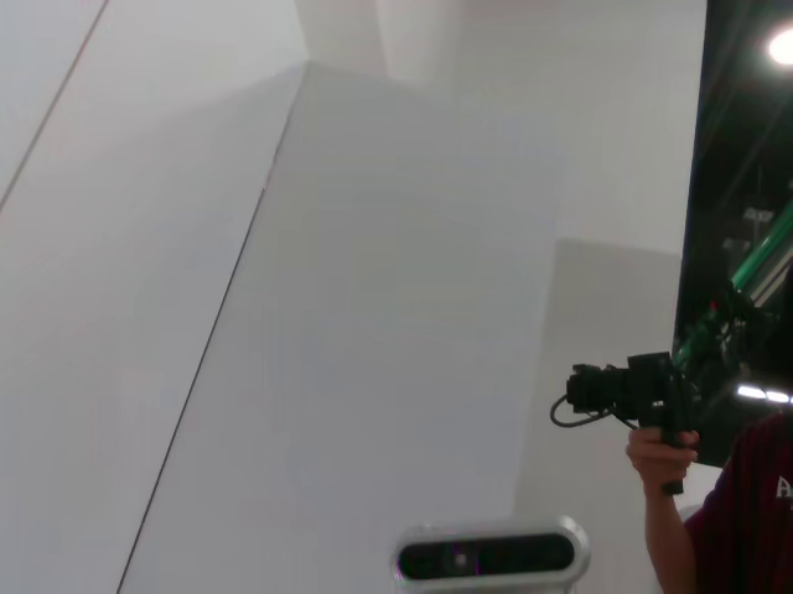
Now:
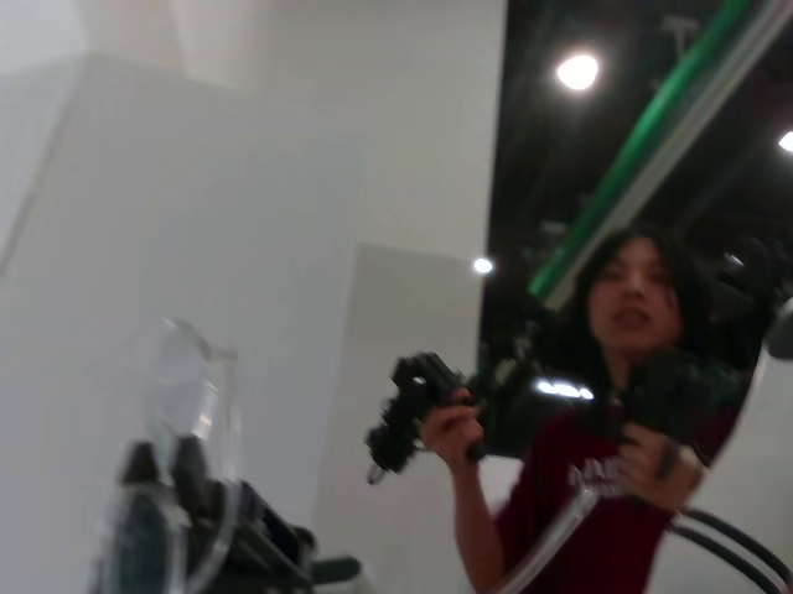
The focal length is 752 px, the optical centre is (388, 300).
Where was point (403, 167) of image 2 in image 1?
[595, 156]
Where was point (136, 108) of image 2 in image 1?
[350, 112]
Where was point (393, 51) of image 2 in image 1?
[586, 37]
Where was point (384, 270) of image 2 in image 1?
[573, 262]
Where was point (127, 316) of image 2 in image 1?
[342, 305]
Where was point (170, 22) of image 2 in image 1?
[374, 28]
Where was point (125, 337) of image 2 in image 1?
[341, 324]
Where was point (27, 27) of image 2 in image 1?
[262, 45]
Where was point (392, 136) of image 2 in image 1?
[583, 125]
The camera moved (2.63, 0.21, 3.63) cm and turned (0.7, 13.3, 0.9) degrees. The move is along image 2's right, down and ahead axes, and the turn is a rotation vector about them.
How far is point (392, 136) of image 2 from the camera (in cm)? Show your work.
Same point in image 1: (583, 125)
Lens distortion: small
Without the rotation = (583, 125) rotated by (-0.7, -13.3, -0.9) degrees = (401, 138)
Parallax in x = 401 - 392 = 9 px, too small to triangulate
Estimated depth ≈ 232.0 cm
